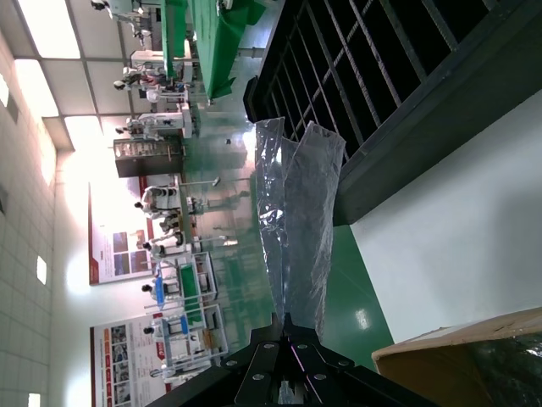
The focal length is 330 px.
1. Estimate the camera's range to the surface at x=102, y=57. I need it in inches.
241.9 inches
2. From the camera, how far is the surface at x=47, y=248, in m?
6.496 metres
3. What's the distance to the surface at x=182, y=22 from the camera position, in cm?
398.9 centimetres
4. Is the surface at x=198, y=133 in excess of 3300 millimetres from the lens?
yes
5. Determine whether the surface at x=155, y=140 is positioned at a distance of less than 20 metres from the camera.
yes
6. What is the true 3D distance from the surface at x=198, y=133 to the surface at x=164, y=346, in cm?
401.8 centimetres
